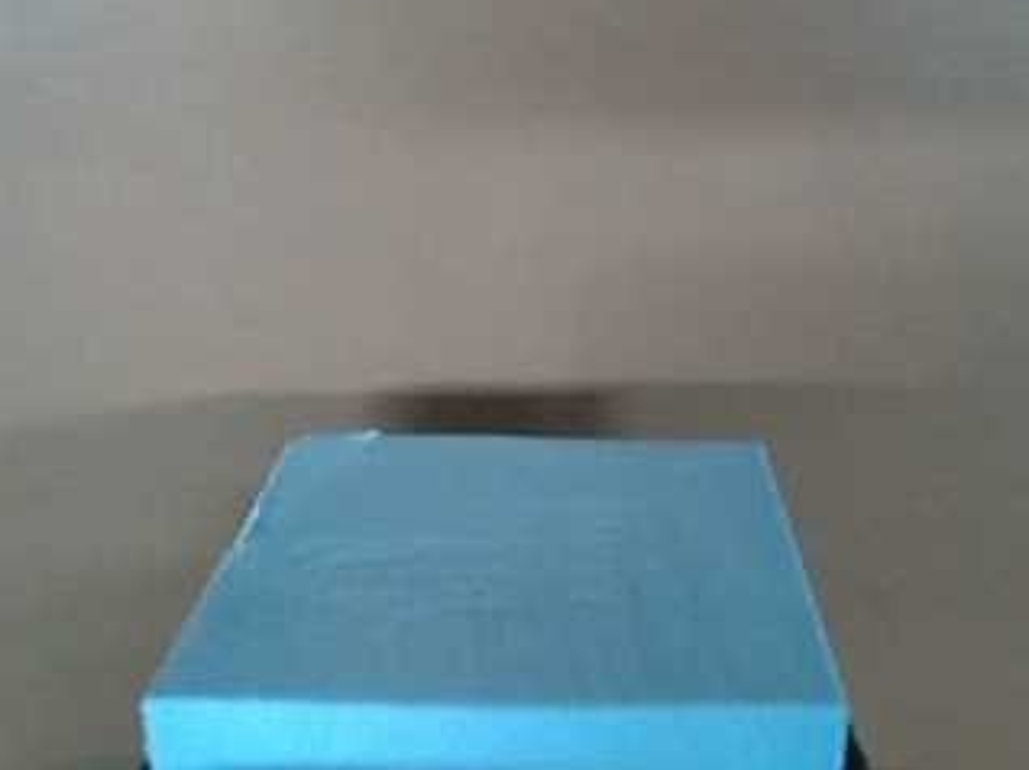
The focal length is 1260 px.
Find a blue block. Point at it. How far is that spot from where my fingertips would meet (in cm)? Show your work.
Where the fingertips would meet: pixel (526, 746), depth ≈ 16.4 cm
Blue block: pixel (499, 703), depth ≈ 11.0 cm
Ahead = object depth - fingertip depth = 11.0 - 16.4 = -5.4 cm
Right of the fingertips ≈ 0.1 cm
Down from the fingertips ≈ -2.4 cm
Total distance = √(ahead² + right² + down²) = √((-5.4)² + 0.1² + (-2.4)²) = 5.9 cm
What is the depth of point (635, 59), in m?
0.18
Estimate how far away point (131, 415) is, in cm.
18.1
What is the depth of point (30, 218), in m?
0.17
